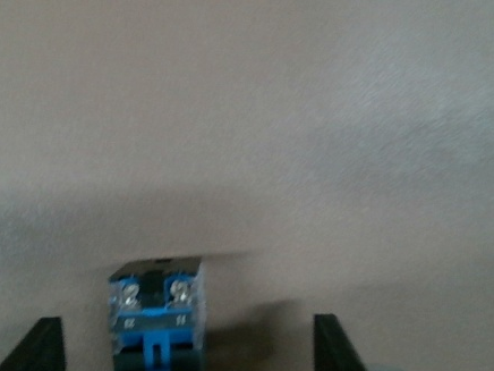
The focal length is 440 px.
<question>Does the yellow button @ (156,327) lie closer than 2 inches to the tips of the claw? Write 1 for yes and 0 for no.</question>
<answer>1</answer>
